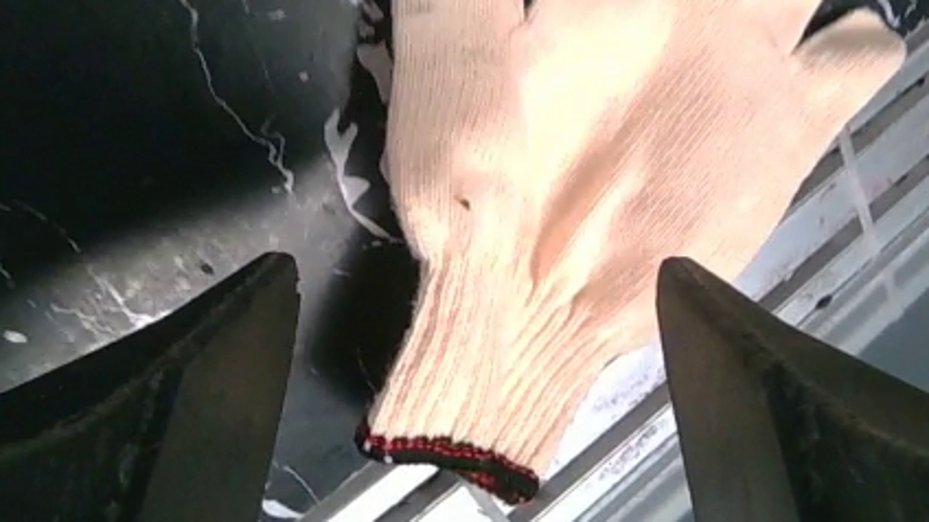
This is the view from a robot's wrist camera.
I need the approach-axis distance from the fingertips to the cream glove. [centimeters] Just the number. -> 7.0
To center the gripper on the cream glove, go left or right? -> right
